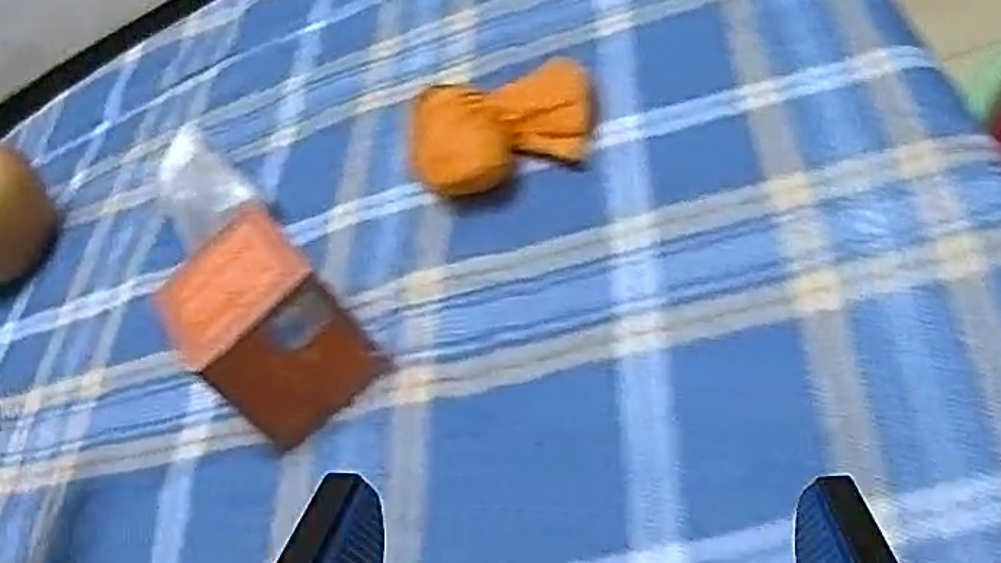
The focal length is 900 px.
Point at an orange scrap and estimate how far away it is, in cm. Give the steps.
Position in the image: (502, 126)
Opposite edges: (411, 151), (595, 110)
Size in the image = √((595 - 411)² + (151 - 110)²) = 189 px
Actual size ≈ 6.3 cm
Depth = focal length × actual size / size in the image = 900 × 6.3 / 189 = 30.0 cm
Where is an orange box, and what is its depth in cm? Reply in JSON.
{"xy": [270, 337], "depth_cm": 23.0}
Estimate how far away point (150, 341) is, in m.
0.309
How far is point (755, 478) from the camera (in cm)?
20.0
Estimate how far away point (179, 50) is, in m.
0.481
